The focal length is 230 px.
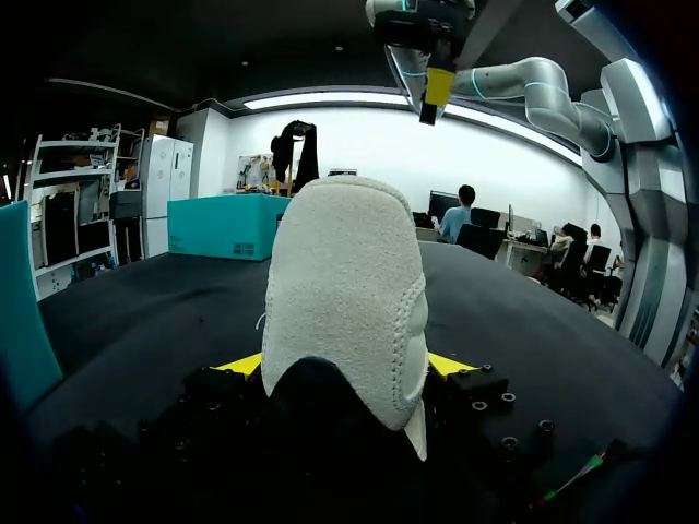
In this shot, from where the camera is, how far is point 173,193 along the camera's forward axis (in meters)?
2.334

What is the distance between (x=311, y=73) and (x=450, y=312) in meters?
3.579

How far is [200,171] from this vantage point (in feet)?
8.855

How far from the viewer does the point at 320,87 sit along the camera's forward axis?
246.6 cm

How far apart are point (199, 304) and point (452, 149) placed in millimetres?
3552

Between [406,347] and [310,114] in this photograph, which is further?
[310,114]

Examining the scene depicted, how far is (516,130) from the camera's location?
92.23 inches

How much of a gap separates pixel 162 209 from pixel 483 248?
12.008ft

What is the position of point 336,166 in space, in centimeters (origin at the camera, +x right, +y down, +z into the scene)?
(-15.0, -142.3, 303.1)

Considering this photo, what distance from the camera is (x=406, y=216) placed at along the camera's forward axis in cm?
8.0

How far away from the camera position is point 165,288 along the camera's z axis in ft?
0.863

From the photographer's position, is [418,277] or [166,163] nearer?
[418,277]

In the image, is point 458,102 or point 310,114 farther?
point 310,114

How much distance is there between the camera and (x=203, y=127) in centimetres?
254.0

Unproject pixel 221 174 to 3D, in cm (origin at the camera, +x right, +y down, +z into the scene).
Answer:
(-209.6, -155.1, 318.9)

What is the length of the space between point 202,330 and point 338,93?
3.312 meters

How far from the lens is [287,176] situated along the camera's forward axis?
2428 millimetres

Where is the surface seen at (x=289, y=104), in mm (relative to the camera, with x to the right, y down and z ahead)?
(-893, -2532, 2842)

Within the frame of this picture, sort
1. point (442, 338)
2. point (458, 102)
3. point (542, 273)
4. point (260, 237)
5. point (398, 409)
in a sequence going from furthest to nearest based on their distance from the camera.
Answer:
1. point (542, 273)
2. point (458, 102)
3. point (260, 237)
4. point (442, 338)
5. point (398, 409)

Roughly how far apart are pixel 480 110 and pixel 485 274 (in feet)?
10.436

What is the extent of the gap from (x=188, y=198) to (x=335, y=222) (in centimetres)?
358.3

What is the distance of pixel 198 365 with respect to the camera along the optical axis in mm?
137

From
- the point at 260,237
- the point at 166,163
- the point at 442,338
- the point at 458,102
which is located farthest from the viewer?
the point at 458,102
